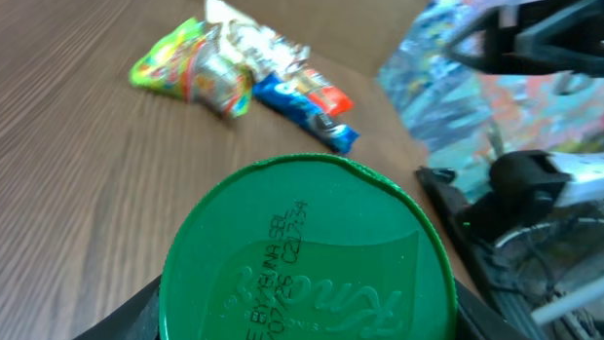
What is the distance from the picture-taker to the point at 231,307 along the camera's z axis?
7.0 centimetres

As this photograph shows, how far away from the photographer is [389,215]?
75mm

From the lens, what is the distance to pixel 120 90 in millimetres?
404

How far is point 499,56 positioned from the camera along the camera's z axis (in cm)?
32.2

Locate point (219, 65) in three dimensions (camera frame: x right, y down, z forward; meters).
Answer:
(-0.112, -0.142, 0.431)

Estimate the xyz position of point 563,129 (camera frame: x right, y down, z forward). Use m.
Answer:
(0.983, -0.154, 1.183)

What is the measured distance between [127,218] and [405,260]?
0.285 metres

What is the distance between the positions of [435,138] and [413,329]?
1.198 metres

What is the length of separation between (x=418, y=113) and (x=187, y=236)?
110.0cm

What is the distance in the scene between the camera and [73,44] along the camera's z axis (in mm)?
425

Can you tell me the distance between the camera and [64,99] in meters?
0.351

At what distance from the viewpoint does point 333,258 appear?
7.3cm

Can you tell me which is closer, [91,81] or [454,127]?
[91,81]

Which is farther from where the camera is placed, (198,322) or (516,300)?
(516,300)

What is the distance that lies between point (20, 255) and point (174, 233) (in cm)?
11.1

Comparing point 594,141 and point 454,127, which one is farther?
point 594,141

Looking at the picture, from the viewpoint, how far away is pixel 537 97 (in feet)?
3.532

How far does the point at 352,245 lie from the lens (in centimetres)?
7.3

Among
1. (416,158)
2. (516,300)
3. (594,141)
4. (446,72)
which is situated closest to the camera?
(516,300)

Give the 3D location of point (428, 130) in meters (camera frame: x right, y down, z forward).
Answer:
(0.449, -0.142, 1.128)

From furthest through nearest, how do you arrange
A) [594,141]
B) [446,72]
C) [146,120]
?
[594,141] > [446,72] > [146,120]

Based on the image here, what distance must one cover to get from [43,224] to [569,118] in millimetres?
1504

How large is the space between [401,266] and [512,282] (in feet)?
1.602
